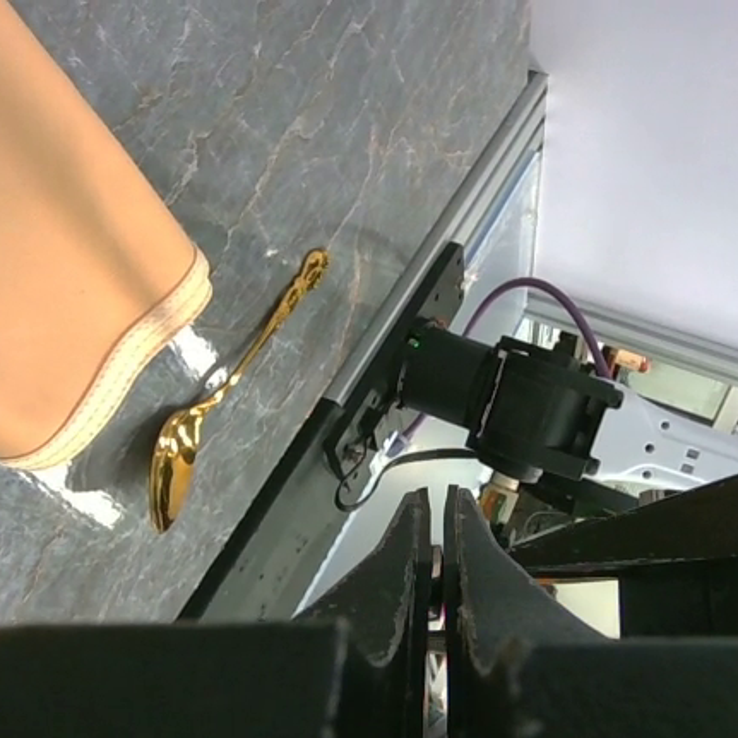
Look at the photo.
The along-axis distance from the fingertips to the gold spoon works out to 9 cm.
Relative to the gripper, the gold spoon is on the left.
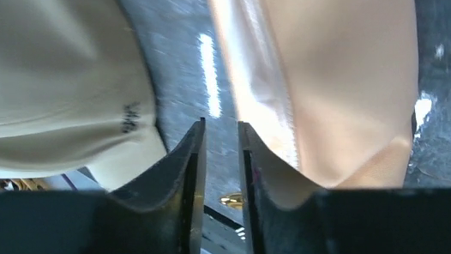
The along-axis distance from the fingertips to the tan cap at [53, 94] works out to 4 cm.
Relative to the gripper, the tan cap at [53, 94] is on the left.
